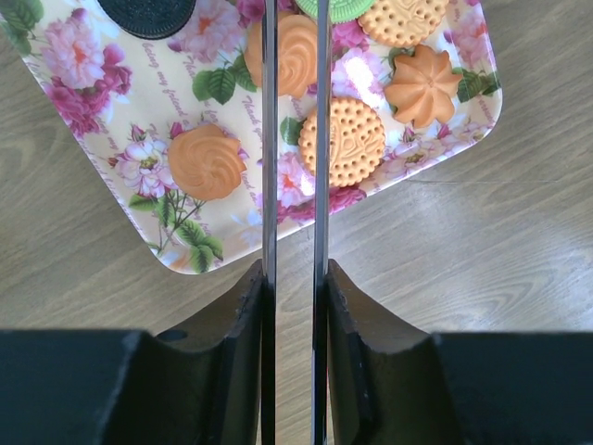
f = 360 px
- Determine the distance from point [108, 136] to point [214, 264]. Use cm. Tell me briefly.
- The vector from point [108, 136] to point [214, 264] has a length of 9.1 centimeters.
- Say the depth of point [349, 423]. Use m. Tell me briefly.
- Point [349, 423] appears at a camera distance of 0.072 meters.
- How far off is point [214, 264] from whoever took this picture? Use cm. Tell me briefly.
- In this image, the depth of point [214, 264] is roughly 21.2 centimeters.
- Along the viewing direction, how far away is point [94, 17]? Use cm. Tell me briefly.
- From the viewpoint of this photo, point [94, 17] is 17.9 centimeters away.
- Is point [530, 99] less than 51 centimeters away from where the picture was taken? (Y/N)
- Y
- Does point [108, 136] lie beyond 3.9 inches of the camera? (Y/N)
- Y
